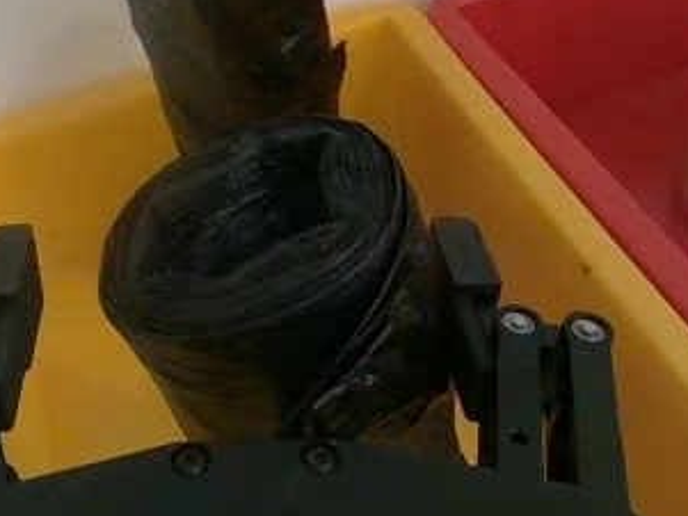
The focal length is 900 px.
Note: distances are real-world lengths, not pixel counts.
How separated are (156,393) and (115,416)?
15mm

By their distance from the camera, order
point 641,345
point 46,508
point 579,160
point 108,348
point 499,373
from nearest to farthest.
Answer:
point 46,508 < point 499,373 < point 641,345 < point 579,160 < point 108,348

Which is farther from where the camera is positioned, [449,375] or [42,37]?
[42,37]

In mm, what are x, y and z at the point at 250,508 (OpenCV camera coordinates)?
(-12, 30, 111)

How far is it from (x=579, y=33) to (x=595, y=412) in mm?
227

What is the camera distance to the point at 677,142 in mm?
354

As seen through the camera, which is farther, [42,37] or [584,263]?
[42,37]

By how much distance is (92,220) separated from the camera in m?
0.321

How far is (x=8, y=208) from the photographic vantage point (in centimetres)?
30.4

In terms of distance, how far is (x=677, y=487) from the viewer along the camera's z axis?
223mm

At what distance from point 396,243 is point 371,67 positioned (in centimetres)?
18.5

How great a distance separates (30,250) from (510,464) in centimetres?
9.0

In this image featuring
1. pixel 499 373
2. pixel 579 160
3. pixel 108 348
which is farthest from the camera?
pixel 108 348

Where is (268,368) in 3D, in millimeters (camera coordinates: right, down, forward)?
(-12, 17, 142)

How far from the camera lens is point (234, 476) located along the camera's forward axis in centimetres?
11.5

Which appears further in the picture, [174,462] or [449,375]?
[449,375]

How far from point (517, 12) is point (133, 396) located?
0.187 m

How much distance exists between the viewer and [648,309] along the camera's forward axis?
0.219 metres

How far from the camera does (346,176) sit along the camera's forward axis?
5.80 inches

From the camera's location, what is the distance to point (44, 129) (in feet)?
0.965

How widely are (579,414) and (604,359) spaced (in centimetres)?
1.4

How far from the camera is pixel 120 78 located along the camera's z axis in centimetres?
30.6

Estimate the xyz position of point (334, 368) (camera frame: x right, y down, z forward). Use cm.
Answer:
(-0.2, 1.7, 14.4)
